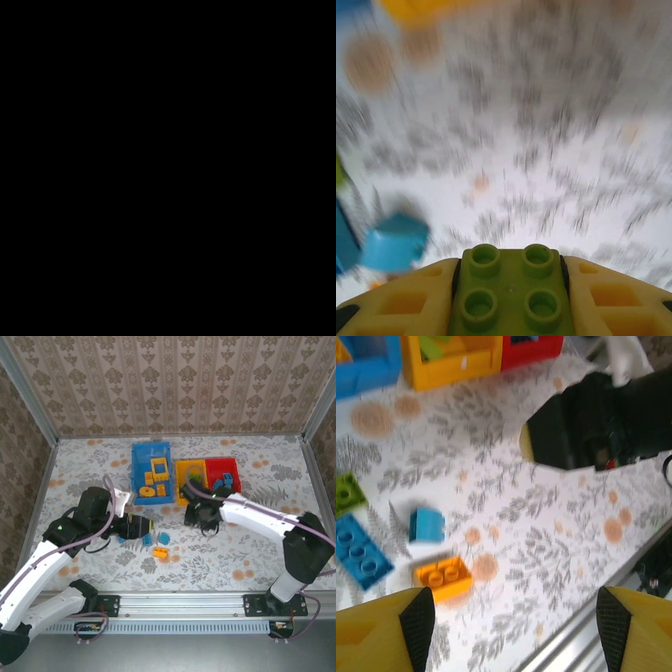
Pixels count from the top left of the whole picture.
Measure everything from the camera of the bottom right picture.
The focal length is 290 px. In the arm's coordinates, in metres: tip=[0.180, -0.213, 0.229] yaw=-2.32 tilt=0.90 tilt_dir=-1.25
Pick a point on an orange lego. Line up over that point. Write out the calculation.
Orange lego: at (442, 576)
Where the gripper would land: (396, 593)
Offset right in the picture ≈ 0.036 m
Offset up in the picture ≈ 0.016 m
Picture right, in the arm's axes = (cos(yaw), sin(yaw)) = (cos(-2.32), sin(-2.32)) = (-0.681, -0.732)
Picture up, in the arm's axes = (-sin(yaw), cos(yaw)) = (0.732, -0.681)
Move = offset right × picture right + offset up × picture up = 0.036 × (-0.681, -0.732) + 0.016 × (0.732, -0.681) = (-0.013, -0.037) m
New position = tip + move = (0.180, -0.213) + (-0.013, -0.037) = (0.167, -0.250) m
Distance to move = √((-0.013)² + (-0.037)²) = 0.039 m
Lined up before the move (within 0.02 m)? 0.039 ≥ 0.02, so no
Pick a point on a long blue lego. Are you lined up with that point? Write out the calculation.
Long blue lego: at (355, 549)
Where the gripper would land: (396, 593)
Offset right in the picture ≈ -0.041 m
Offset up in the picture ≈ 0.037 m
Picture right, in the arm's axes = (cos(yaw), sin(yaw)) = (cos(-2.32), sin(-2.32)) = (-0.681, -0.732)
Picture up, in the arm's axes = (-sin(yaw), cos(yaw)) = (0.732, -0.681)
Move = offset right × picture right + offset up × picture up = -0.041 × (-0.681, -0.732) + 0.037 × (0.732, -0.681) = (0.055, 0.005) m
New position = tip + move = (0.180, -0.213) + (0.055, 0.005) = (0.235, -0.208) m
Distance to move = √(0.055² + 0.005²) = 0.055 m
Lined up (within 0.02 m)? 0.055 ≥ 0.02, so no
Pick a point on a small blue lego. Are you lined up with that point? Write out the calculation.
Small blue lego: at (427, 525)
Where the gripper would land: (396, 593)
Offset right in the picture ≈ 0.016 m
Offset up in the picture ≈ 0.062 m
Picture right, in the arm's axes = (cos(yaw), sin(yaw)) = (cos(-2.32), sin(-2.32)) = (-0.681, -0.732)
Picture up, in the arm's axes = (-sin(yaw), cos(yaw)) = (0.732, -0.681)
Move = offset right × picture right + offset up × picture up = 0.016 × (-0.681, -0.732) + 0.062 × (0.732, -0.681) = (0.034, -0.054) m
New position = tip + move = (0.180, -0.213) + (0.034, -0.054) = (0.214, -0.267) m
Distance to move = √(0.034² + (-0.054)²) = 0.064 m
Lined up (within 0.02 m)? 0.064 ≥ 0.02, so no
